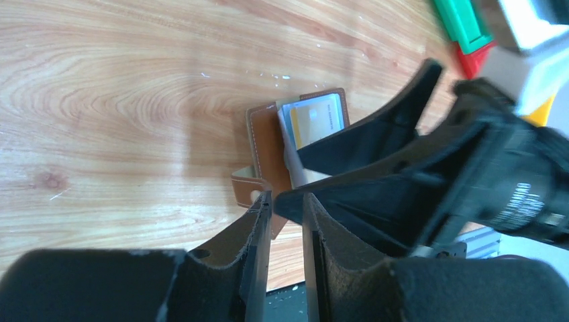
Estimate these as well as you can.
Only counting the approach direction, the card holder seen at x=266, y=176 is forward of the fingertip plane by 72 millimeters.
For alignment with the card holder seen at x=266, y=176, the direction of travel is left.
